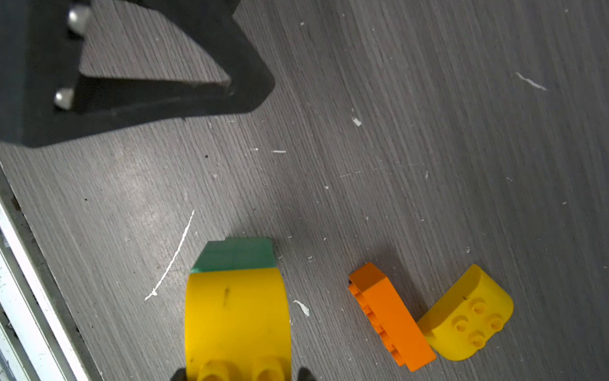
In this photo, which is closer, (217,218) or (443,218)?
(217,218)

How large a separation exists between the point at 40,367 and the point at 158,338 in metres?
0.106

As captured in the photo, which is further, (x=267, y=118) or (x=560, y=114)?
(x=560, y=114)

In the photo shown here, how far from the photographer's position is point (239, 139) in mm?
211

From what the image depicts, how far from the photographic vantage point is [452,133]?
232 mm

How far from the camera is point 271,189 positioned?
216 mm

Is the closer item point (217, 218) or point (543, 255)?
point (217, 218)

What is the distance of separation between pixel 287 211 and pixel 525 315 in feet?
0.628

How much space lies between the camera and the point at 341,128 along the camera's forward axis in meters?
0.221

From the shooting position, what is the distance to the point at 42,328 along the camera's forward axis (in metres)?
0.199

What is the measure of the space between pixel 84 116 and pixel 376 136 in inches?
7.36

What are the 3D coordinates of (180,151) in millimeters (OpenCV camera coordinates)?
(-92, -26, 205)

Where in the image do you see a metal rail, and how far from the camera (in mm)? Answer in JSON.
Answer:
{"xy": [38, 292], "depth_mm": 195}

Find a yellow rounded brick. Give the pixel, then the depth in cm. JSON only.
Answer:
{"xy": [236, 321], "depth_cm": 8.5}

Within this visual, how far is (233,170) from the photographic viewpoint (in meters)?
0.212

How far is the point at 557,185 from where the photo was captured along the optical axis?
24.4cm

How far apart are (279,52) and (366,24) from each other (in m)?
0.060

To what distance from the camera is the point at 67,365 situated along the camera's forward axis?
0.666ft

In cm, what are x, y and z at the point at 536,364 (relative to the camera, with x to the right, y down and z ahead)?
(17.2, 12.4, 25.3)
